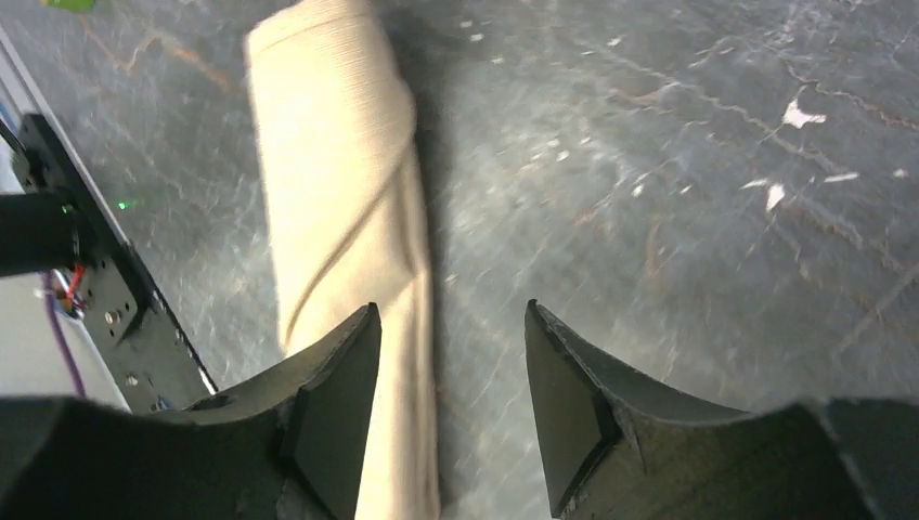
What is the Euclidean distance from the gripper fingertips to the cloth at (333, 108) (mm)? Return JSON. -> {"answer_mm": 98}
